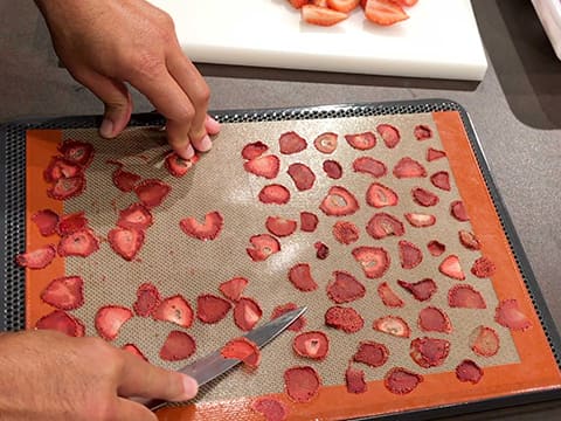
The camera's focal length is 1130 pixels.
Teleop here, how wide is the strawberry slice at [64, 292] so I can set the jaws? Answer in centimetres. Answer in JSON.
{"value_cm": 2.8}
From the camera, how far is the dried strawberry slice at [61, 323]? Answer in centimetres. Answer in JSON.
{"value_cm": 73.8}
Depth estimate for the knife at [227, 364], please. Answer in centimetres. Answer in JSON.
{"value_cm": 73.5}
Longest side of the dried strawberry slice at [61, 323] — how long? Answer in centimetres. Answer in JSON.
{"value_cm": 3.1}
